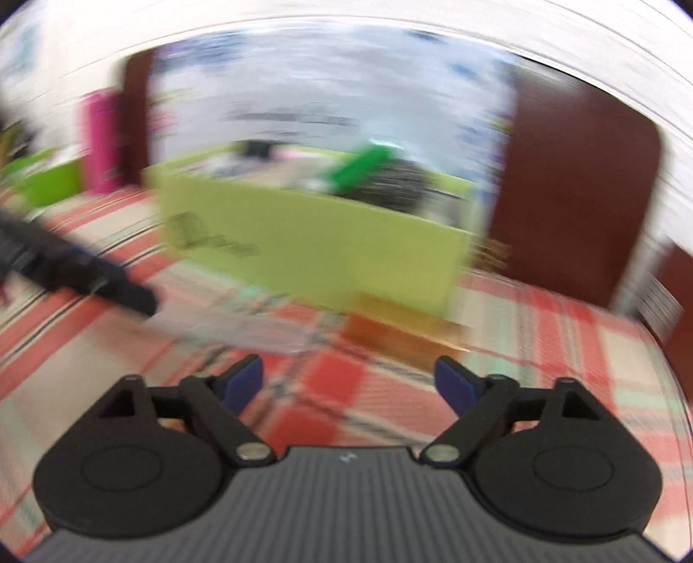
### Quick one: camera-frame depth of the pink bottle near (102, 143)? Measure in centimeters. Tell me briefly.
40.3cm from the camera.

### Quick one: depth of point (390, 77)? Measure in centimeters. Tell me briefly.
28.7cm from the camera.

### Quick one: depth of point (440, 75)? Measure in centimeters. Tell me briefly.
27.0cm from the camera.

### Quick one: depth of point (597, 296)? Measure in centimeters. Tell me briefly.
30.7cm from the camera.

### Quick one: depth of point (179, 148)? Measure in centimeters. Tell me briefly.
40.3cm from the camera.

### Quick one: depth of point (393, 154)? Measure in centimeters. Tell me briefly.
23.8cm from the camera.

